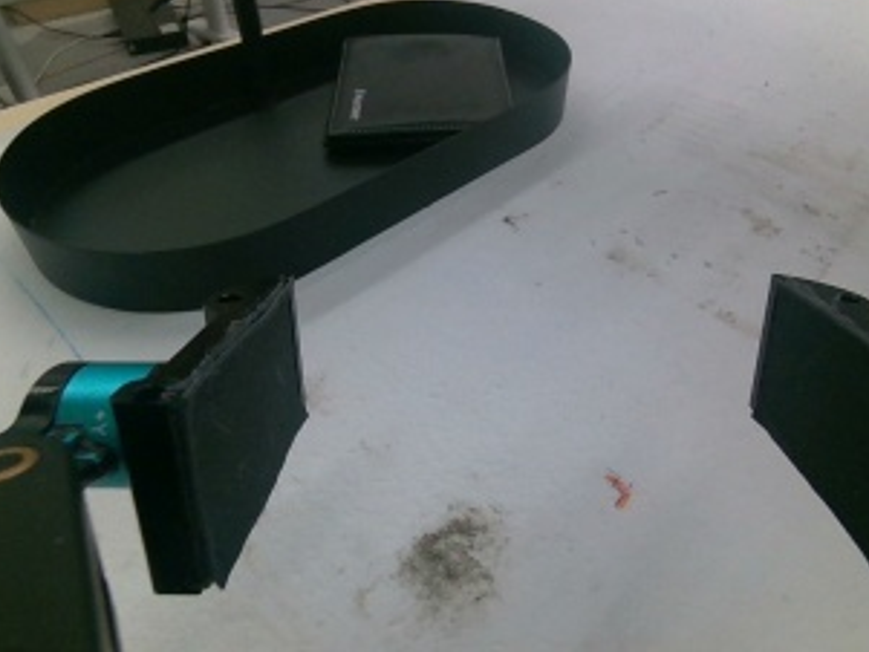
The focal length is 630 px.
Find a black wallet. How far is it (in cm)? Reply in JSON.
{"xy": [425, 85], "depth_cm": 34.9}
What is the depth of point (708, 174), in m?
0.32
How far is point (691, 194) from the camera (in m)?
0.31
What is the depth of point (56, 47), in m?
1.91
